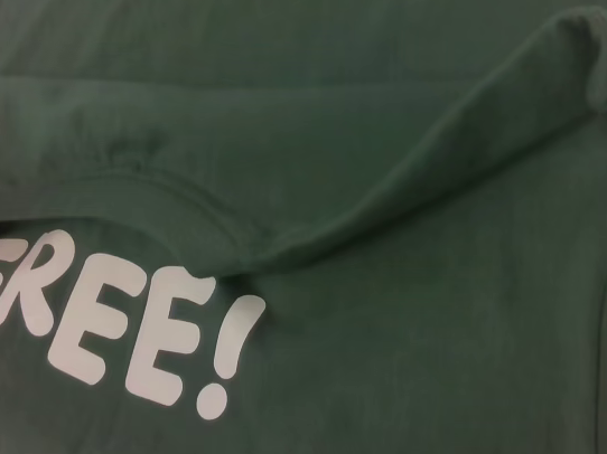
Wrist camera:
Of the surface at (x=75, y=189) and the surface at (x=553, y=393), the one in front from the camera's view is the surface at (x=553, y=393).
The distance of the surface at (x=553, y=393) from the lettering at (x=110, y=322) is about 18.6 cm.
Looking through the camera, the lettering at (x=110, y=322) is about 30.0 cm away.
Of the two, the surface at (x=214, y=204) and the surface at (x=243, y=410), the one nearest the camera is the surface at (x=243, y=410).
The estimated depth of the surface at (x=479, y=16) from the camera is 26.8 cm.
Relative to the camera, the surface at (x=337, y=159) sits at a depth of 27.7 cm.
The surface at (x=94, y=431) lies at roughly 28.4 cm from the camera.
